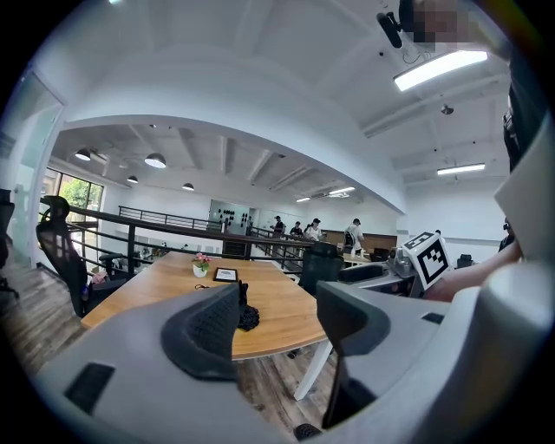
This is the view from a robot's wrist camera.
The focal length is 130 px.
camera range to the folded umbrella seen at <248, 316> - 0.39 m
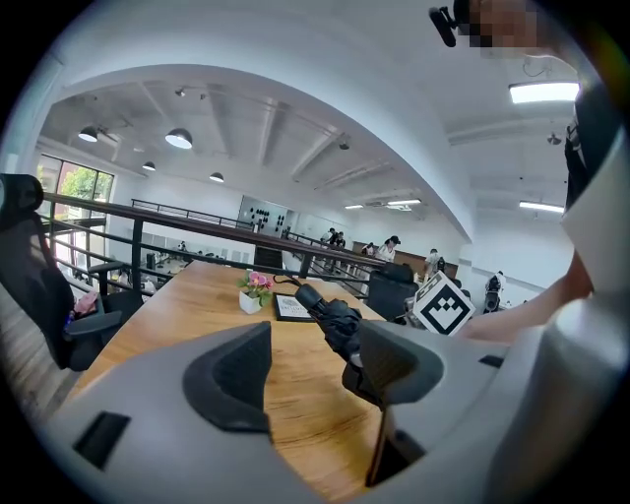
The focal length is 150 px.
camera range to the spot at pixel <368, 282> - 1.45 m
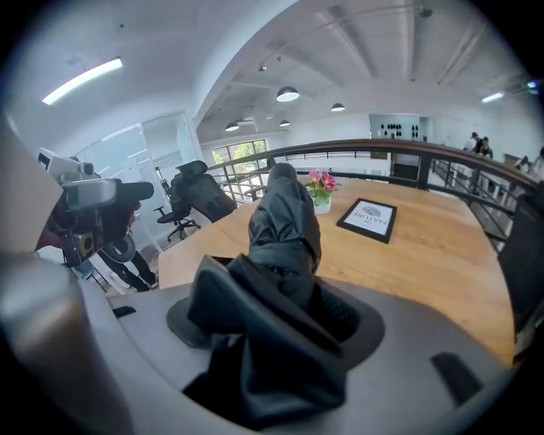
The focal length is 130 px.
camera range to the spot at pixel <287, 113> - 5.27 m
